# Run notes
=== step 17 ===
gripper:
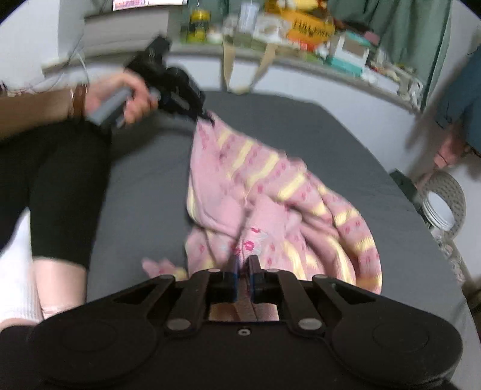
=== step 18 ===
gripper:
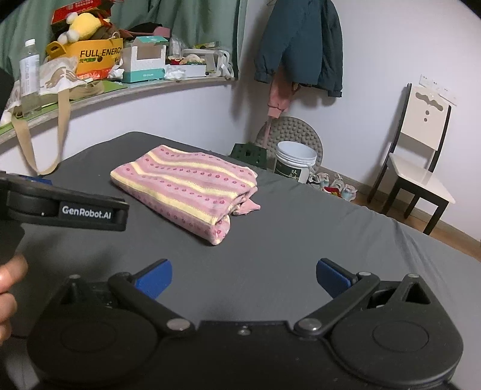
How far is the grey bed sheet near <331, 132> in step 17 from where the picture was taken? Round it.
59 cm
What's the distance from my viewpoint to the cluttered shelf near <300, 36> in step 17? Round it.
83 cm
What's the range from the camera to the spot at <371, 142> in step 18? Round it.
134 cm
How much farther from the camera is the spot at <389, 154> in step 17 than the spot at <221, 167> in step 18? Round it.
76 cm
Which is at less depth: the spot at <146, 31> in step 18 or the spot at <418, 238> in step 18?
the spot at <418, 238> in step 18
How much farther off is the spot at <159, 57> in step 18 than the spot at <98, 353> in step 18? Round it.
66 cm
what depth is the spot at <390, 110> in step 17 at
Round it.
90 cm
